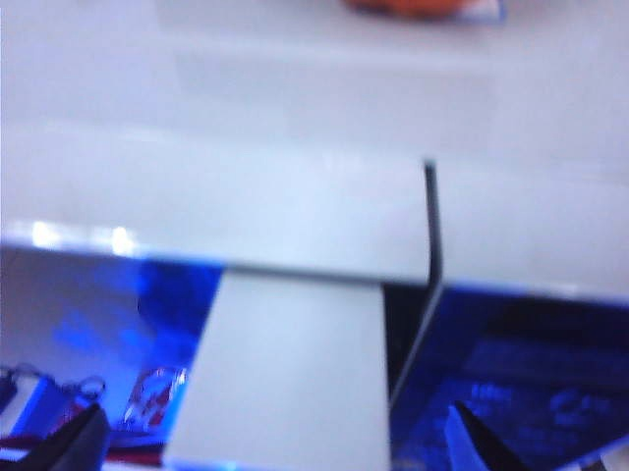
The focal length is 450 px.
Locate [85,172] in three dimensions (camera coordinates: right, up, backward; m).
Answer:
(-0.048, 0.013, -0.093)

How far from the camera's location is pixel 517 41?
0.123m

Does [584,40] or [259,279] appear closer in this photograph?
[259,279]

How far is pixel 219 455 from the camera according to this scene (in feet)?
0.226

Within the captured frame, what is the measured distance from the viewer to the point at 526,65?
0.382 ft

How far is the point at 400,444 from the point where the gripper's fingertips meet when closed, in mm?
89

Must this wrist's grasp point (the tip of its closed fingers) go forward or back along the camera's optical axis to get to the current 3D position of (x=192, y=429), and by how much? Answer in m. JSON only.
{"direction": "back", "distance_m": 0.025}

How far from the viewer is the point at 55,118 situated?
0.102 m

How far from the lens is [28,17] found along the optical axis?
0.415ft

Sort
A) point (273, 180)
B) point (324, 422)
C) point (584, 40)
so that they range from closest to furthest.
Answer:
point (324, 422)
point (273, 180)
point (584, 40)

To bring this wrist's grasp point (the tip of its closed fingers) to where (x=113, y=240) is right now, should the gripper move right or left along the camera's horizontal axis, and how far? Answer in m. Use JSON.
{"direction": "left", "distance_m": 0.030}

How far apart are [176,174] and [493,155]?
0.068 meters

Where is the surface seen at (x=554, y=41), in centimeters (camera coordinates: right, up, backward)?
(6.5, 5.3, -12.3)

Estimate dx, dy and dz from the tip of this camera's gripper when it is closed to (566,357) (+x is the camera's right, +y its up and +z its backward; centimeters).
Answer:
(6.4, 1.0, -0.4)

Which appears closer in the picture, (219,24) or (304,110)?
(304,110)

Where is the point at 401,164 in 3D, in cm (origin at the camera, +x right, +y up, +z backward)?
(1.7, 1.5, -9.5)

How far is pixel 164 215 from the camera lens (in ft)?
0.285

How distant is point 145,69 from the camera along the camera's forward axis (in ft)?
0.370

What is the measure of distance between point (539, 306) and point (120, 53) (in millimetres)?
115

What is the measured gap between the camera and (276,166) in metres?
0.094

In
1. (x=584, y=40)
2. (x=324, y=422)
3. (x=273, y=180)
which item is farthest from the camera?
(x=584, y=40)

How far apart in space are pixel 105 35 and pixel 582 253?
4.99 inches

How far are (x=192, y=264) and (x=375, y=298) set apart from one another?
35 millimetres

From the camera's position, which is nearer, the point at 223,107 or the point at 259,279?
the point at 259,279

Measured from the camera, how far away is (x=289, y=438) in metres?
0.070
